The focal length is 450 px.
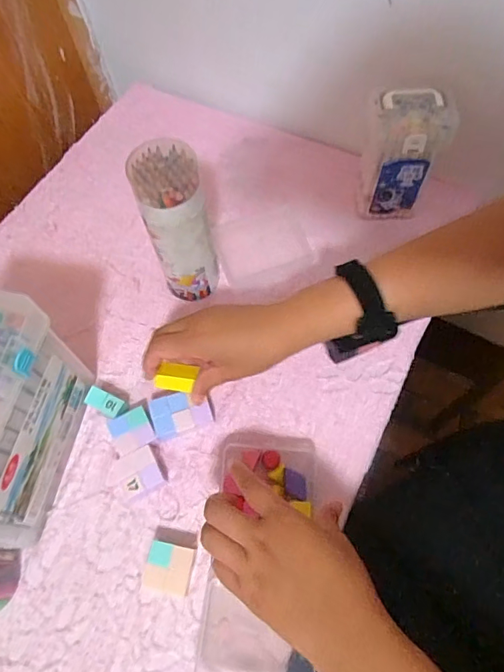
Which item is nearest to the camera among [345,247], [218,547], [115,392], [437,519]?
[218,547]

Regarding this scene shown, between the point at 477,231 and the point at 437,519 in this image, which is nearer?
the point at 477,231

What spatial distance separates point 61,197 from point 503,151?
602mm

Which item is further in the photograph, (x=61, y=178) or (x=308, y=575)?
(x=61, y=178)

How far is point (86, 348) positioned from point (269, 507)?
30.6 centimetres

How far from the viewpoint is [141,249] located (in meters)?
0.609

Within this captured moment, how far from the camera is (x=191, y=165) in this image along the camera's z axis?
0.419 m

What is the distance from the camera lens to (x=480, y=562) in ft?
1.421

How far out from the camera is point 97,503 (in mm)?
462

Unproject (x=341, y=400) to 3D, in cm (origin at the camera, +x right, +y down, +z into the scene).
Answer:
(9.7, 7.0, 49.4)

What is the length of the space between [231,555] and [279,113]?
0.639 meters

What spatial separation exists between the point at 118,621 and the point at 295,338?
1.003 feet

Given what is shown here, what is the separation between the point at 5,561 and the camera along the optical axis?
1.406ft

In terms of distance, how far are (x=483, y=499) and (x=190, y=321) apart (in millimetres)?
338

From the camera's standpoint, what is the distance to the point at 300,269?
0.580 m

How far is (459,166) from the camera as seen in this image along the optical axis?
607mm

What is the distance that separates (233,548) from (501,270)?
12.10 inches

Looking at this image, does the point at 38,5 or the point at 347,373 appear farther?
the point at 38,5

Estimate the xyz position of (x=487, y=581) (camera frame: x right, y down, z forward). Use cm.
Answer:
(21.9, 22.8, 42.3)

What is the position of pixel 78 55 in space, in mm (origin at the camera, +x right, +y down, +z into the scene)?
(-294, -475, 768)

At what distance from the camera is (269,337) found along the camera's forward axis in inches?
15.84

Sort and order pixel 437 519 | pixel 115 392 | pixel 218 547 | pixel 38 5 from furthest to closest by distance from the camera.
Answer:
pixel 38 5 > pixel 115 392 > pixel 437 519 > pixel 218 547

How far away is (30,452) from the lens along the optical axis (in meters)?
0.401
